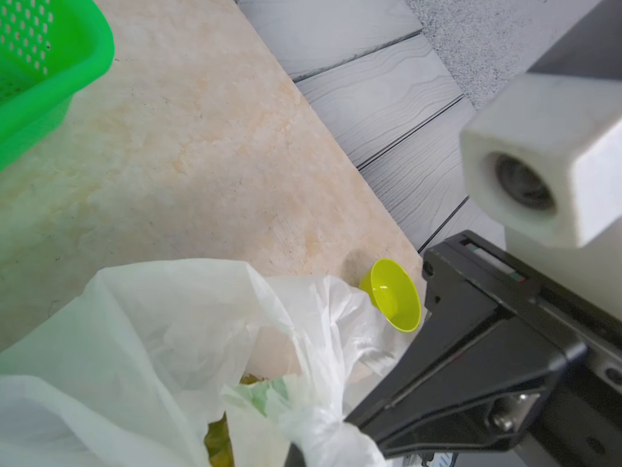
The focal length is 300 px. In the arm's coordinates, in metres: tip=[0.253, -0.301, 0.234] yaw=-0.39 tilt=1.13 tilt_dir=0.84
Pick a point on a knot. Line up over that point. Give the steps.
Knot: at (324, 438)
Going straight down, the gripper lands at: (303, 445)
Offset right in the picture ≈ -0.004 m
Offset up in the picture ≈ 0.001 m
Picture right, in the arm's axes = (cos(yaw), sin(yaw)) = (cos(-0.39), sin(-0.39)) = (0.925, -0.380)
Picture up, in the arm's axes = (-sin(yaw), cos(yaw)) = (0.380, 0.925)
Move = offset right × picture right + offset up × picture up = -0.004 × (0.925, -0.380) + 0.001 × (0.380, 0.925) = (-0.003, 0.002) m
Goal = tip + move = (0.253, -0.301) + (-0.003, 0.002) = (0.250, -0.299) m
Length of the move = √((-0.003)² + 0.002²) = 0.004 m
Already lined up (within 0.02 m)? 0.004 < 0.02, so yes
